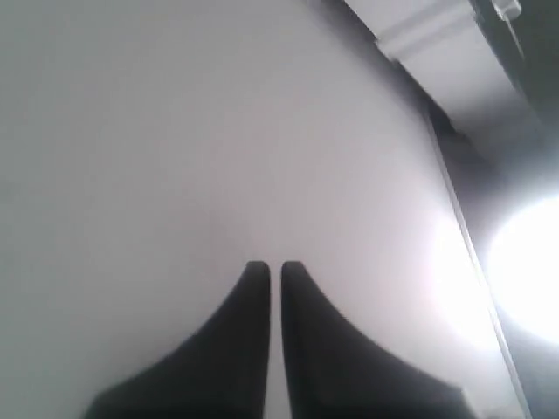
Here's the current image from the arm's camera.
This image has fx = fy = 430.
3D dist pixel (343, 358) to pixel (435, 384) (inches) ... 0.6
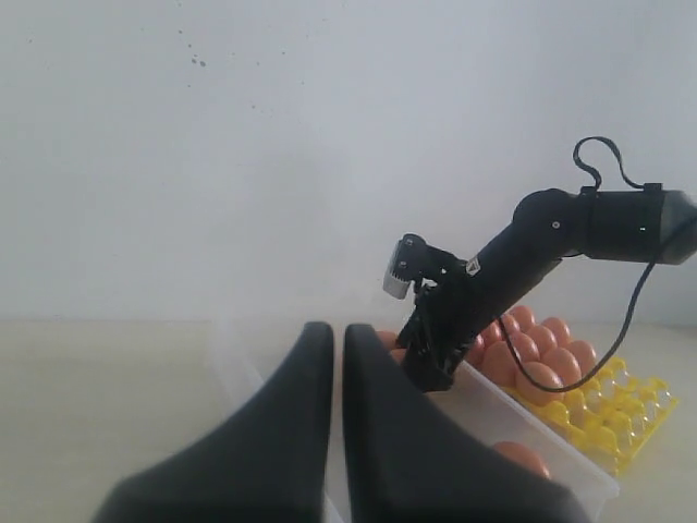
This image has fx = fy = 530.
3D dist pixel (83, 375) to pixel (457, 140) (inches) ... 19.8
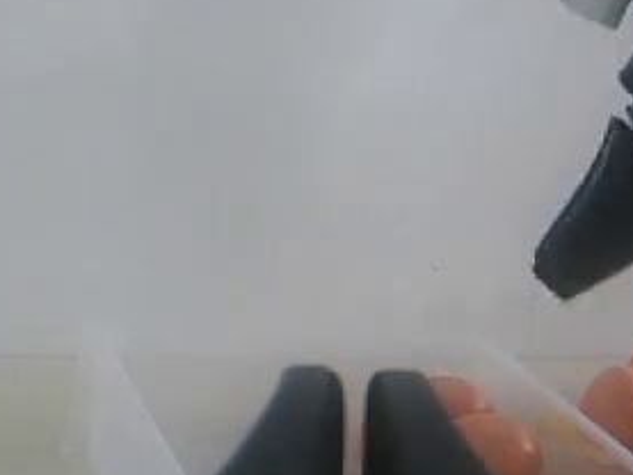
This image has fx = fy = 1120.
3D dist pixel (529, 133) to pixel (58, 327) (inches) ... 12.3
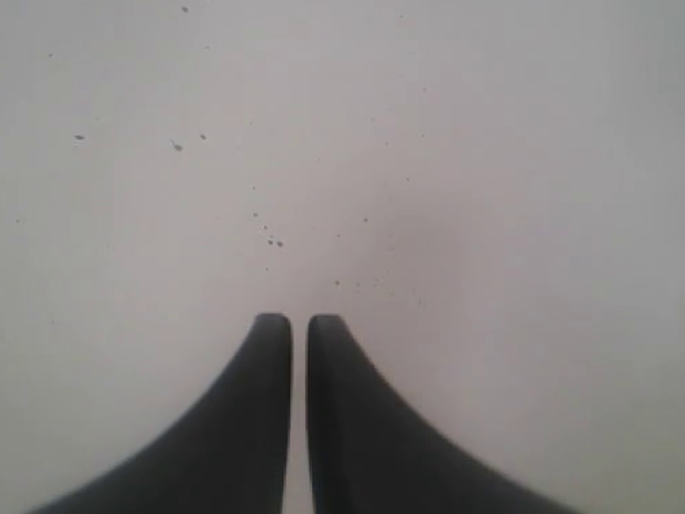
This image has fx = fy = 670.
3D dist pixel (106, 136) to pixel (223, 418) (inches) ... 6.4
